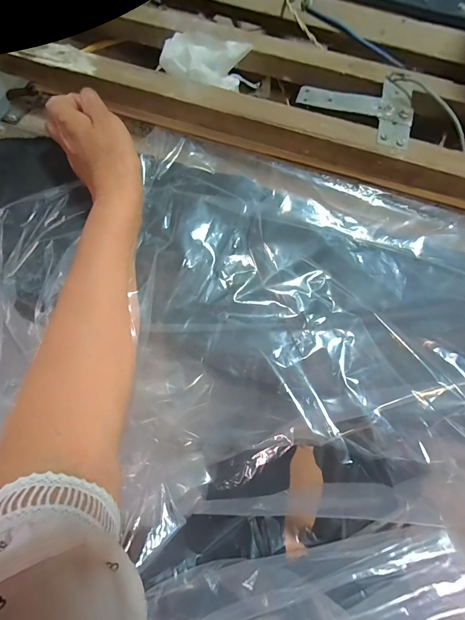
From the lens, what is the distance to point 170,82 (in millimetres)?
332

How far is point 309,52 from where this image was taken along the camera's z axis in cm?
38.6

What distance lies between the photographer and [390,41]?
39.6 cm

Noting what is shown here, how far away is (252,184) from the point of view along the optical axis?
0.362 m

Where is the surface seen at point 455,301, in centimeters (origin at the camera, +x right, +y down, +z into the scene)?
(22.1, -0.8, 31.7)

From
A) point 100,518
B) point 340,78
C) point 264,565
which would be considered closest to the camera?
point 100,518

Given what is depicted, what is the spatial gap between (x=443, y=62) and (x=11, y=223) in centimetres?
52.1

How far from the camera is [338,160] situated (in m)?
0.335

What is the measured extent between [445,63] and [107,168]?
1.377 feet

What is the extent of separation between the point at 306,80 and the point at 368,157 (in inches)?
5.33

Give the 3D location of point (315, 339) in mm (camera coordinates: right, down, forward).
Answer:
(74, 27, 286)

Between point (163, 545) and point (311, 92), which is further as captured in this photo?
point (311, 92)

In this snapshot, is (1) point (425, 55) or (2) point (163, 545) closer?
(2) point (163, 545)

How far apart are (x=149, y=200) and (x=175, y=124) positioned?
8.8 cm

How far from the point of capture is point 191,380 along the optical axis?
33.1 centimetres

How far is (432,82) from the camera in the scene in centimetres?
35.3

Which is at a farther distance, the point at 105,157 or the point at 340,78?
the point at 340,78

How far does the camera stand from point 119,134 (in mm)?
285

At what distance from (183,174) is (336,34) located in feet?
0.892

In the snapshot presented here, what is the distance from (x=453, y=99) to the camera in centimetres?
35.3

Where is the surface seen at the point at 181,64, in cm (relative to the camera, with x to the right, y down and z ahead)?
(-5.7, -27.4, 35.7)

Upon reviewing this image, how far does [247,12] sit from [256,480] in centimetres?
55.3

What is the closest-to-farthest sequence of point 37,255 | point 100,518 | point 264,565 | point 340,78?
point 100,518 < point 264,565 < point 37,255 < point 340,78
